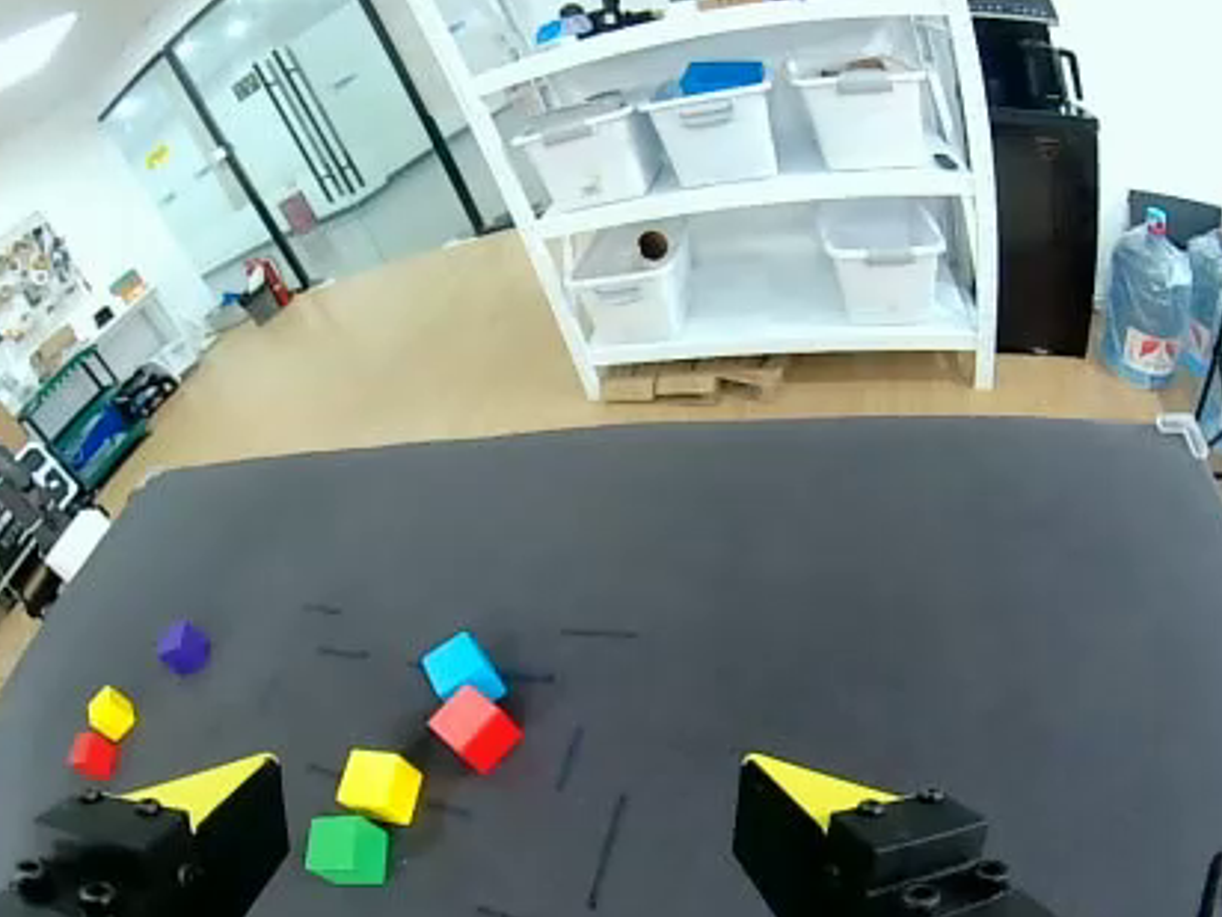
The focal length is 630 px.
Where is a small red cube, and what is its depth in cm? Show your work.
Pixel: (470, 722)
Edges: (447, 700), (502, 754)
Size in pixels = √((502 - 447)² + (754 - 700)²) = 77 px
True size ≈ 3.9 cm
Distance = focal length × true size / size in pixels = 630 × 3.9 / 77 = 31.9 cm
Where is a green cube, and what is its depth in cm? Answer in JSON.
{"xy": [345, 847], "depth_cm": 27.6}
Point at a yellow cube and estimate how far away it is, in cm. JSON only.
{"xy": [378, 781], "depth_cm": 29.7}
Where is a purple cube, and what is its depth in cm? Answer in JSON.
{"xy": [188, 648], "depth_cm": 45.4}
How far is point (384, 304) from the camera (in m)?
3.188
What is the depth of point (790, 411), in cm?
145.9
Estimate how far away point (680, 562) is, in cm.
35.7
